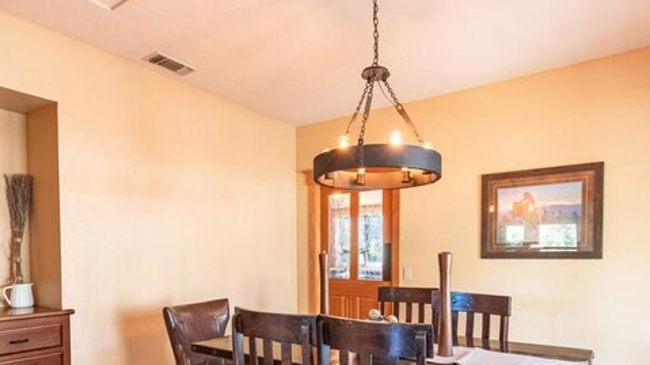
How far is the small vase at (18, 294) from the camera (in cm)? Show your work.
Endpoints: (0, 295), (33, 295)
Physical span ≈ 23.8 cm
Apparent span = 33 - 0 = 33 px
Focal length ≈ 410 px
Depth = focal length * physical span / apparent span = 410 * 23.8 / 33 = 295.7 cm
